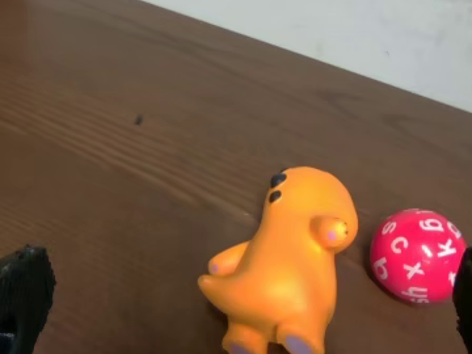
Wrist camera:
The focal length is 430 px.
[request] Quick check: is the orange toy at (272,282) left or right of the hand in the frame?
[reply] right
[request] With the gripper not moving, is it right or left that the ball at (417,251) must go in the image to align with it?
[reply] left
